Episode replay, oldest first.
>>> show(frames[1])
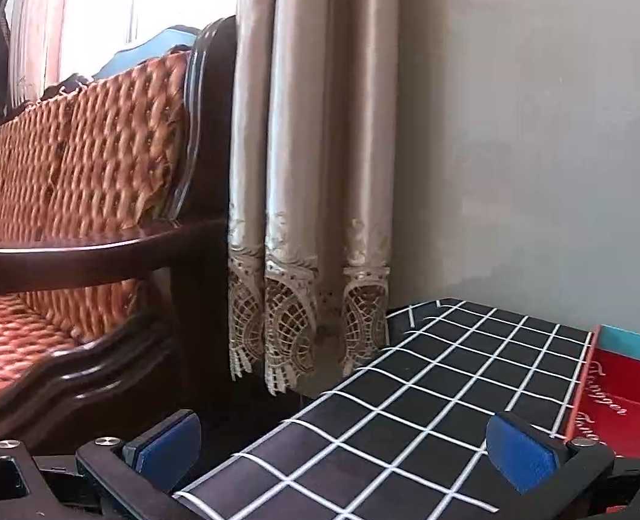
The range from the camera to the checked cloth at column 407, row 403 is 31 centimetres.
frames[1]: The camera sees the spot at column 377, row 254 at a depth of 57 centimetres.
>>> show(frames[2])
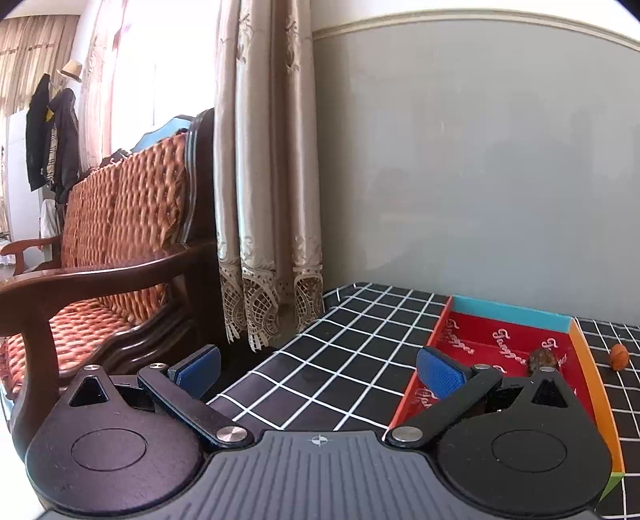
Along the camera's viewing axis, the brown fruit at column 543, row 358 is 24 centimetres out.
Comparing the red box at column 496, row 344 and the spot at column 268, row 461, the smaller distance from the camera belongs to the spot at column 268, row 461.
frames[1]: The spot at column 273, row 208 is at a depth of 53 centimetres.
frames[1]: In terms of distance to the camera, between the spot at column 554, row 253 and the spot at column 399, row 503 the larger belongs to the spot at column 554, row 253.
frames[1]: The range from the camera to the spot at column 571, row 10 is 43 centimetres.
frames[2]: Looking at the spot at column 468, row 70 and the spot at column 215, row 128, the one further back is the spot at column 215, row 128.
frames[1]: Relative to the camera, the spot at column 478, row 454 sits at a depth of 25 centimetres.
